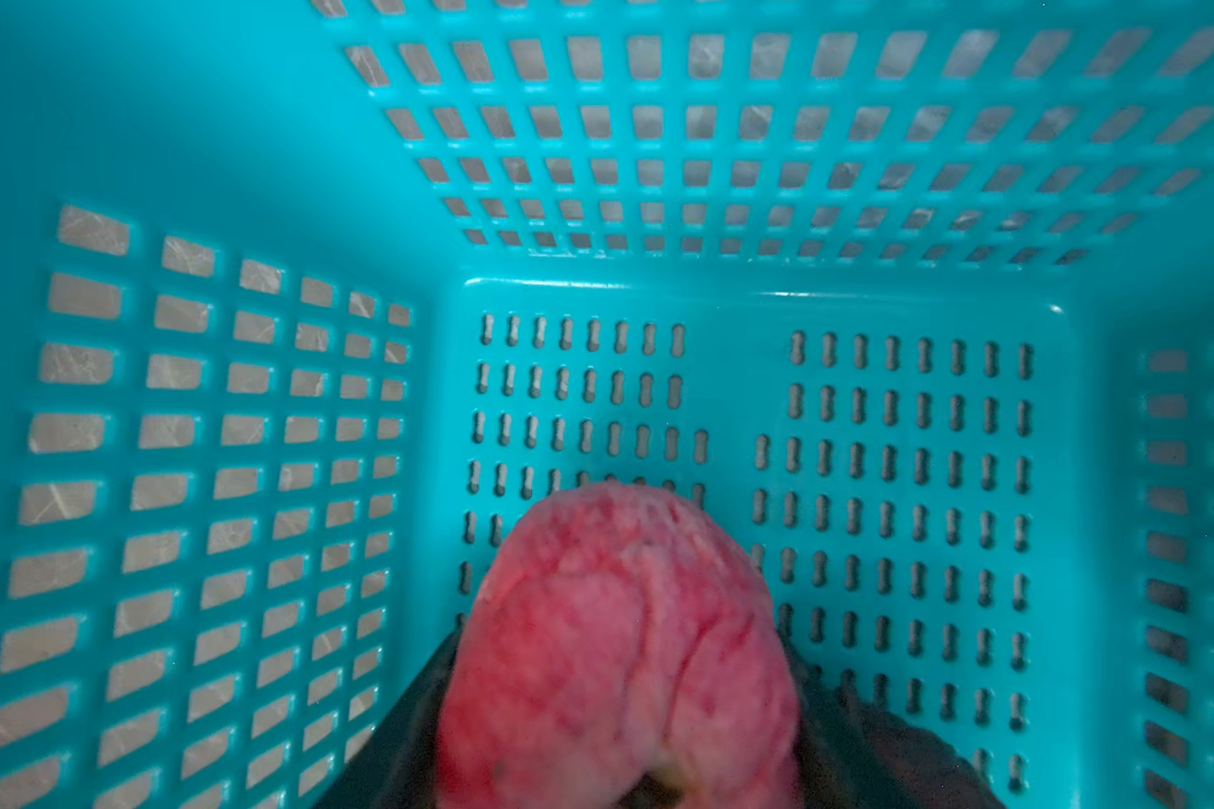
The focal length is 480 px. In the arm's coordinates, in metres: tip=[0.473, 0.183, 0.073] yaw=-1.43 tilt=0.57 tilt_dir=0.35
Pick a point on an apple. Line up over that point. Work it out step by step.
Apple: pixel (615, 657)
Where the gripper would land: (622, 661)
Offset right in the picture ≈ 0.003 m
Offset up in the picture ≈ 0.013 m
Picture right, in the arm's axes = (cos(yaw), sin(yaw)) = (cos(-1.43), sin(-1.43)) = (0.140, -0.990)
Picture up, in the arm's axes = (-sin(yaw), cos(yaw)) = (0.990, 0.140)
Move = offset right * picture right + offset up * picture up = 0.003 * (0.140, -0.990) + 0.013 * (0.990, 0.140) = (0.013, -0.001) m
Target = tip + move = (0.473, 0.183) + (0.013, -0.001) = (0.486, 0.182) m
Length of the move = sqrt(0.013^2 + (-0.001)^2) = 0.013 m
Already lined up (within 0.02 m)? 0.013 < 0.02, so yes
